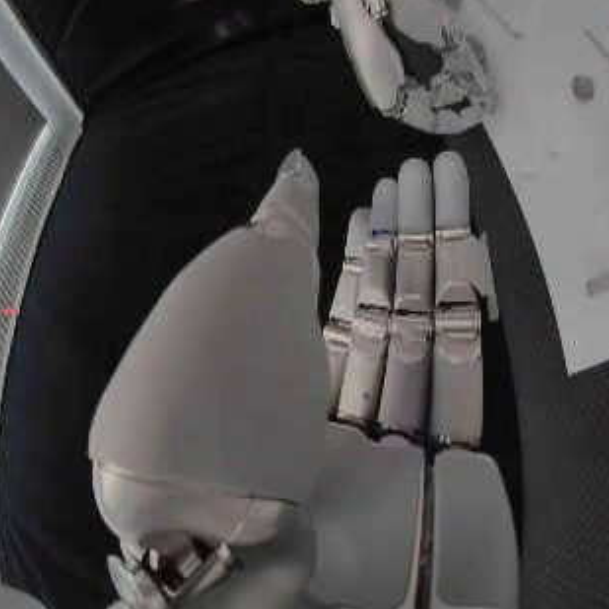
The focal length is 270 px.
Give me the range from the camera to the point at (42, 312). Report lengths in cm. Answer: 87.6 centimeters.
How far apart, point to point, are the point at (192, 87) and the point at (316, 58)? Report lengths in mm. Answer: 659 millimeters.
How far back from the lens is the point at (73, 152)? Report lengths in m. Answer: 1.142 meters.
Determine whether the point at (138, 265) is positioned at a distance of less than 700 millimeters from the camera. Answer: Nope.
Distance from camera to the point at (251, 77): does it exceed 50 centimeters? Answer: Yep.
